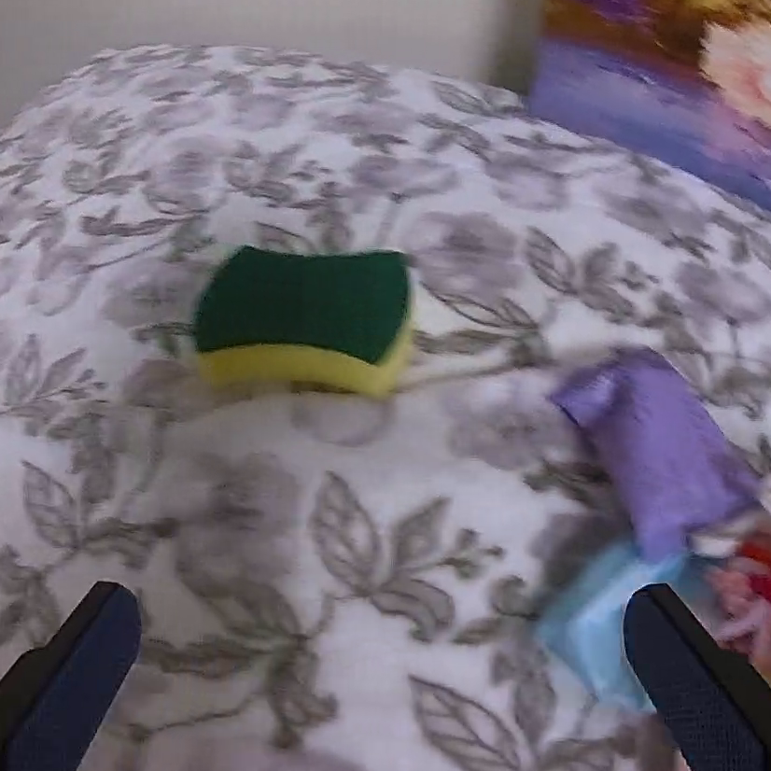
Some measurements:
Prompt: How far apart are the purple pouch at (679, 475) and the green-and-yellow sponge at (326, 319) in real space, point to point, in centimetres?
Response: 16.0

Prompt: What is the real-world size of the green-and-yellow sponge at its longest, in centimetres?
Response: 9.7

